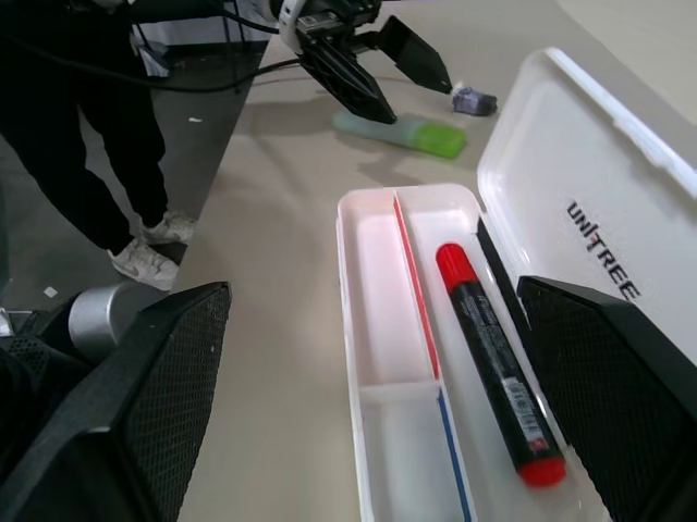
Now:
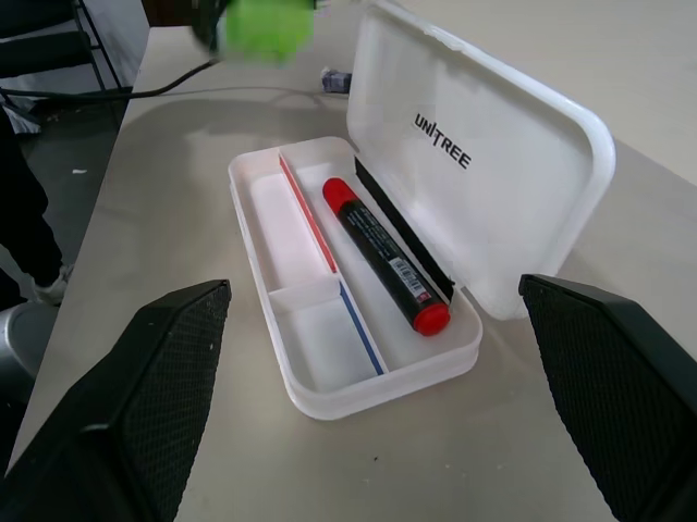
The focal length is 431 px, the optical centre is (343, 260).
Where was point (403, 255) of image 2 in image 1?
[521, 374]
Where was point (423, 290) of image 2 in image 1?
[539, 435]
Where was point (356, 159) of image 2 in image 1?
[481, 220]
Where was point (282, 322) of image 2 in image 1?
[367, 417]
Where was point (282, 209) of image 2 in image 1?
[387, 265]
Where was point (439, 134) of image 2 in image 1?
[599, 241]
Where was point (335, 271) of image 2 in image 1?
[438, 375]
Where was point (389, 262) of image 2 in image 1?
[502, 381]
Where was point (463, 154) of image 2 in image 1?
[628, 283]
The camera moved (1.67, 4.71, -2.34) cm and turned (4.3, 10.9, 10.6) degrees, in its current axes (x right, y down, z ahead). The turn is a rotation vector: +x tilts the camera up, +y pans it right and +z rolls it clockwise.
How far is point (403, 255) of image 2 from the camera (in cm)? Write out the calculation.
Match in image 1: (521, 374)
Lens distortion: small
With the camera's turn undone = (521, 374) rotated by (-4.3, -10.9, -10.6) degrees = (453, 375)
Parallax in y = 375 - 255 = 120 px
Pixels from centre = 375 - 260 = 115 px
Depth = (focal length * move down - pixels from centre * move ahead) / parallax = (431 * 4.71 - 115 * (-2.34)) / 120 = (2030.01 - (-269.1)) / 120 = 2299.11 / 120 = 19.2 cm
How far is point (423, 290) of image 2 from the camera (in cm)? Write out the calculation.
Match in image 1: (539, 435)
Lens distortion: small
With the camera's turn undone = (539, 435) rotated by (-4.3, -10.9, -10.6) degrees = (481, 429)
Parallax in y = 429 - 290 = 139 px
Pixels from centre = 429 - 260 = 169 px
Depth = (focal length * move down - pixels from centre * move ahead) / parallax = (431 * 4.71 - 169 * (-2.34)) / 139 = (2030.01 - (-395.46)) / 139 = 2425.47 / 139 = 17.4 cm
